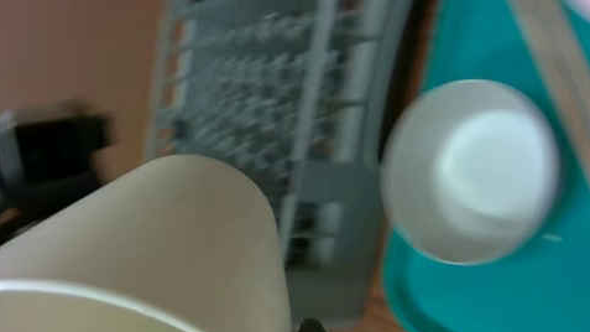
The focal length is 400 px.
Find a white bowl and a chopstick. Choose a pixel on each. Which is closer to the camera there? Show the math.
White bowl: at (471, 151), depth ≈ 30.3 cm
Chopstick: at (551, 39), depth ≈ 26.2 cm
Compare the depths: 26.2 < 30.3
Closer to the camera: chopstick
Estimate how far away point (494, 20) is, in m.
0.297
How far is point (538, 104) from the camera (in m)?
0.267
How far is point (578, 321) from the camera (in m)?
0.241
